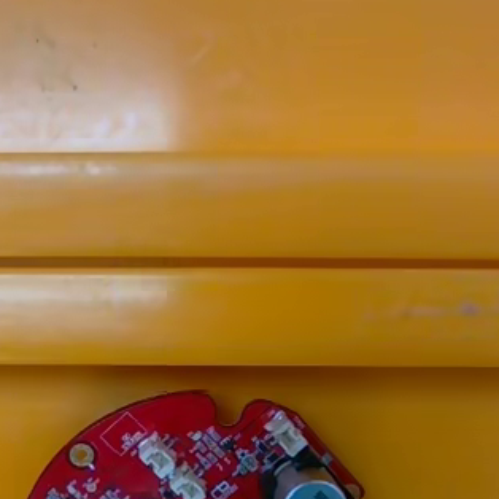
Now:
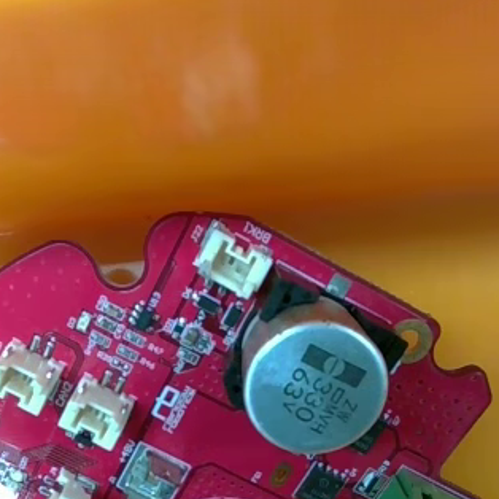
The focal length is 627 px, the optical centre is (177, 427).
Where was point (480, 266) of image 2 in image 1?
[391, 399]
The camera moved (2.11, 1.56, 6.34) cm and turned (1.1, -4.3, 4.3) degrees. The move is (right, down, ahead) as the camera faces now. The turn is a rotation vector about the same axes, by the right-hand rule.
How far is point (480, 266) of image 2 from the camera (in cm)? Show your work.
Same point in image 1: (391, 399)
Lens distortion: small
Corrected for the turn = (391, 399) rotated by (-1.1, 4.3, -4.3) degrees = (442, 392)
Disparity in y = 392 − 266 = 126 px
Pixels from centre = 392 − 427 = -35 px
Depth = (focal length × move down − pixels from centre × move ahead) ÷ disparity = (627 × 1.56 − (-35) × 6.34) ÷ 126 = (978.12 − (-221.9)) ÷ 126 = 1200.02 ÷ 126 = 9.5 cm
